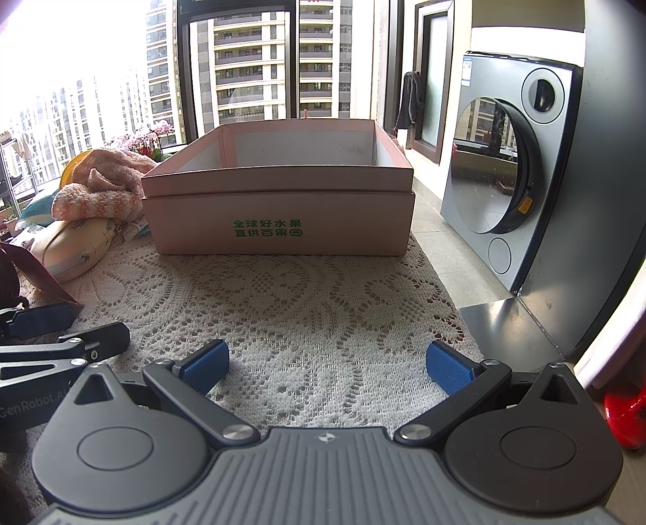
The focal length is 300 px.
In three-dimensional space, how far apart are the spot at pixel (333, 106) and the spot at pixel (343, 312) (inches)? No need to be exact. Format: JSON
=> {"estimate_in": 77}
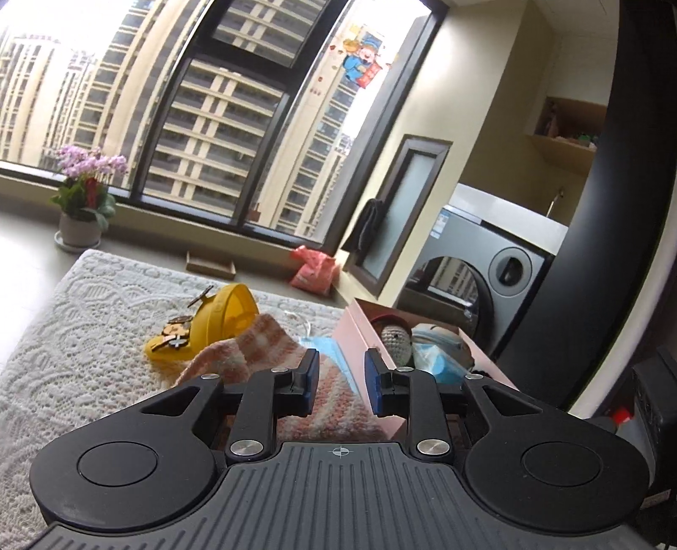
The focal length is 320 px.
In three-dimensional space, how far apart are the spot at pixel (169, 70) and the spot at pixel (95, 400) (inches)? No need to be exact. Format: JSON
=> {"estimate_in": 72}
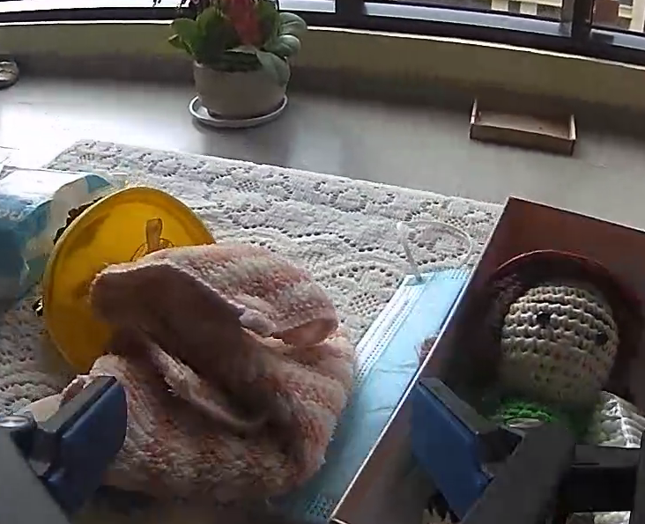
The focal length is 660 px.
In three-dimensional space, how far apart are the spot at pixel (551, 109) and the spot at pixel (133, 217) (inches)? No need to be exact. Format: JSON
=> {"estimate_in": 66}
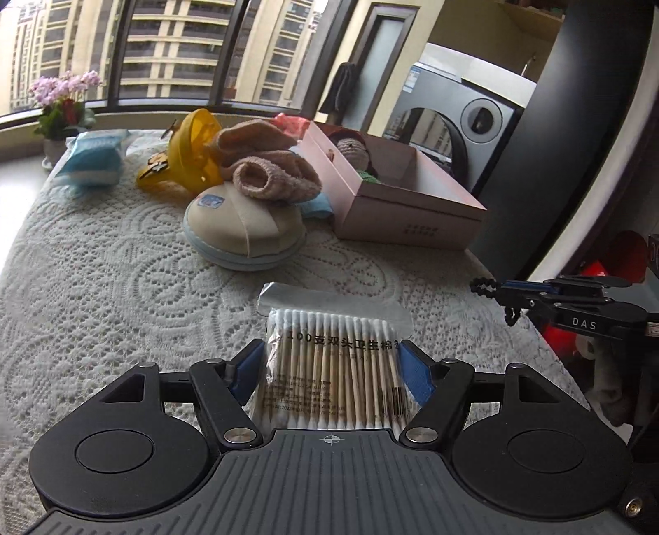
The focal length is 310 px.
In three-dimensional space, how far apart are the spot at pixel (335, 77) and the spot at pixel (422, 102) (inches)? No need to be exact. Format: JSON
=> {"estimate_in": 30}
